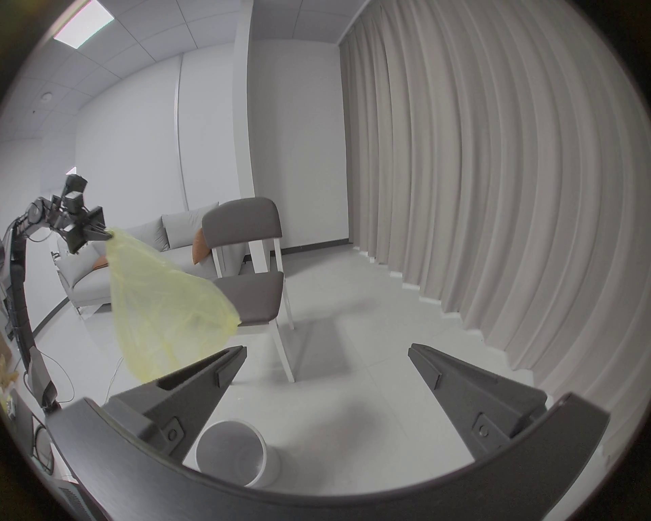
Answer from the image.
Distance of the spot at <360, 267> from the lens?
Approx. 182.7 cm
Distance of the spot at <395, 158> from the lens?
Approx. 122.9 cm
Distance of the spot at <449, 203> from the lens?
Approx. 89.9 cm
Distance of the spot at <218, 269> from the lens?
Approx. 84.8 cm
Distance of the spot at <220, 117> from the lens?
Approx. 146.8 cm
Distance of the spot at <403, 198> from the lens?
Approx. 130.9 cm
